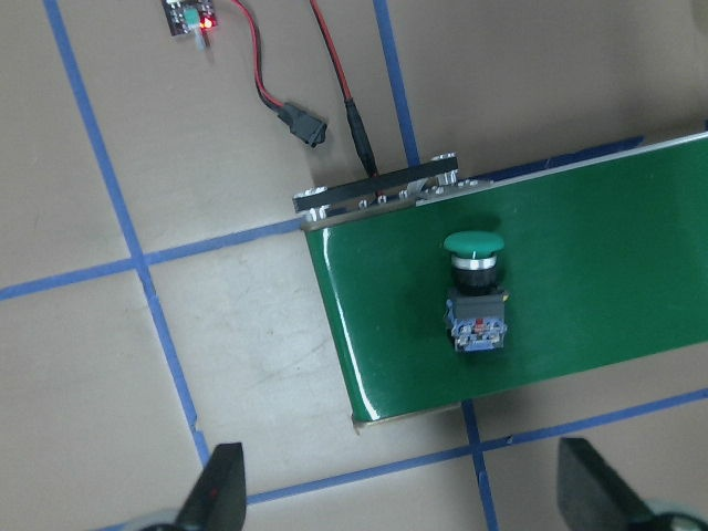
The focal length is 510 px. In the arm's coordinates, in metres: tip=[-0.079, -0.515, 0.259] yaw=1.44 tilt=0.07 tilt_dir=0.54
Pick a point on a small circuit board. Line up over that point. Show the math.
Small circuit board: at (180, 21)
Where the gripper would land: (363, 300)
Error right in the picture ≈ -0.130 m
Error up in the picture ≈ 0.203 m
Picture right, in the arm's axes = (cos(yaw), sin(yaw)) = (cos(1.44), sin(1.44)) = (0.130, 0.991)
Picture up, in the arm's axes = (-sin(yaw), cos(yaw)) = (-0.991, 0.130)
Move = error right · picture right + error up · picture up = -0.130 · (0.130, 0.991) + 0.203 · (-0.991, 0.130) = (-0.218, -0.102) m
Target = tip + move = (-0.079, -0.515) + (-0.218, -0.102) = (-0.297, -0.617) m
Length of the move = √((-0.218)² + (-0.102)²) = 0.241 m
Lined up already (within 0.02 m)? 0.241 ≥ 0.02, so no
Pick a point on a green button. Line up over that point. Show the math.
Green button: at (468, 243)
Where the gripper would land: (363, 300)
Error right in the picture ≈ 0.070 m
Error up in the picture ≈ 0.041 m
Picture right, in the arm's axes = (cos(yaw), sin(yaw)) = (cos(1.44), sin(1.44)) = (0.130, 0.991)
Picture up, in the arm's axes = (-sin(yaw), cos(yaw)) = (-0.991, 0.130)
Move = error right · picture right + error up · picture up = 0.070 · (0.130, 0.991) + 0.041 · (-0.991, 0.130) = (-0.032, 0.075) m
Target = tip + move = (-0.079, -0.515) + (-0.032, 0.075) = (-0.111, -0.440) m
Length of the move = √((-0.032)² + 0.075²) = 0.082 m
Lined up already (within 0.02 m)? 0.082 ≥ 0.02, so no
